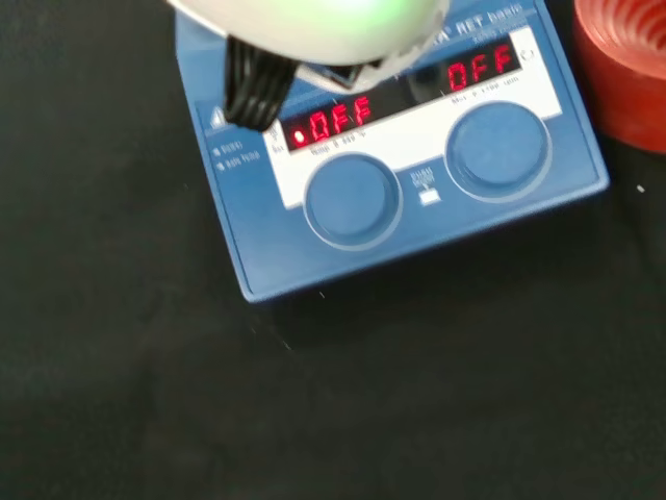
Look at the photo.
far object the spot at pixel 35,149 vs the spot at pixel 649,128:
the spot at pixel 35,149
distance between the spot at pixel 185,402 and the spot at pixel 35,149:
195 mm
distance camera to the spot at pixel 534,88:
261 mm
depth at the spot at pixel 185,402:
293 mm
sensor-to-spot at pixel 419,308 distance:
285 mm
measured depth of the spot at pixel 229,369:
295 mm
the spot at pixel 602,55 z distance from camera:
258 mm
